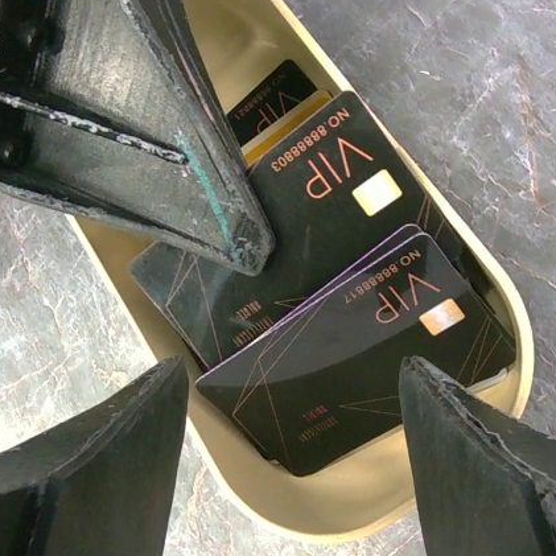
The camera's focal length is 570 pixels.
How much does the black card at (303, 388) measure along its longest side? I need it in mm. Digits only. 81
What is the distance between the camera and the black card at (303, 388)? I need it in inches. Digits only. 6.7
